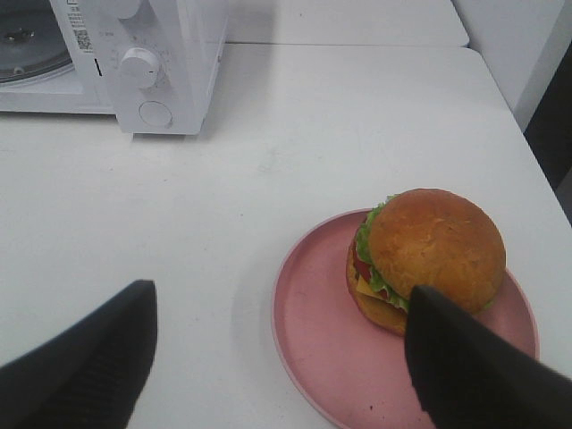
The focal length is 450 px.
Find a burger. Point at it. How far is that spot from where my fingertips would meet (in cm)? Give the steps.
Where the fingertips would meet: pixel (286, 314), depth ≈ 12.0 cm
Burger: pixel (429, 256), depth ≈ 31.0 cm
Forward = object depth - fingertip depth = 31.0 - 12.0 = 19.0 cm
Right of the fingertips ≈ 9.9 cm
Down from the fingertips ≈ 0.9 cm
Distance = √(forward² + right² + down²) = √(19.0² + 9.9² + 0.9²) = 21.4 cm
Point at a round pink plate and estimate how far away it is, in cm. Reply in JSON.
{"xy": [322, 332], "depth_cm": 36.9}
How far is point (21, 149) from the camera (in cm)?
53.3
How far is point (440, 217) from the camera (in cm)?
31.8
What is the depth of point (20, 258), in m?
0.429
